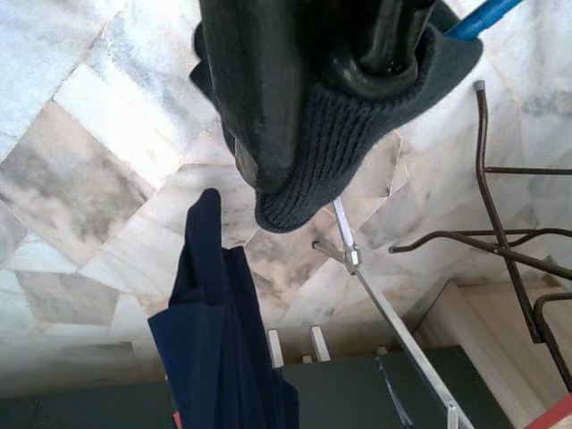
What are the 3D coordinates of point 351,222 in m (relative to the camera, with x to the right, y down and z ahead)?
(0.207, 0.004, 1.140)

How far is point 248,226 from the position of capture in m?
1.081

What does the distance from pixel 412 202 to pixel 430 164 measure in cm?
14.1

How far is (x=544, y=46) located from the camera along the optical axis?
925mm

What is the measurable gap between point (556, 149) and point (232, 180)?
3.496 ft

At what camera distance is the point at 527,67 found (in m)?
0.951

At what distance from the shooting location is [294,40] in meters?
0.065

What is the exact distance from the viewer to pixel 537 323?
72.2 cm

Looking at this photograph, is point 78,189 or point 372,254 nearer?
point 78,189

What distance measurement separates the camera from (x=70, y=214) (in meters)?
0.935

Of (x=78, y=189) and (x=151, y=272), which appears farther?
(x=151, y=272)

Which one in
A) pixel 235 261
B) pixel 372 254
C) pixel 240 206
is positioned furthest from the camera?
pixel 372 254

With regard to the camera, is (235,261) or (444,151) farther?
(444,151)

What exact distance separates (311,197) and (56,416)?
50.01 inches

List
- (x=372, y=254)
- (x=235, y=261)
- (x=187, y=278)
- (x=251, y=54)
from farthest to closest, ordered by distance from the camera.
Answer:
(x=372, y=254) > (x=235, y=261) > (x=187, y=278) > (x=251, y=54)

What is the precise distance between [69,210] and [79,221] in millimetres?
41

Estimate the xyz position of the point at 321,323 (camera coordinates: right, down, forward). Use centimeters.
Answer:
(14.5, 42.8, 149.5)

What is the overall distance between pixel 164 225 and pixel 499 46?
39.59 inches

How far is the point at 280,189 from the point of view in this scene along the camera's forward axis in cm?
8.1

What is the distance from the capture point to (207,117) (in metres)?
0.846

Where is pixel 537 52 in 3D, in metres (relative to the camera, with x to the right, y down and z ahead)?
(0.661, -0.444, 0.931)

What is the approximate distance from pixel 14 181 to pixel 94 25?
43.0cm

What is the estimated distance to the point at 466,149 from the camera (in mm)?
1061
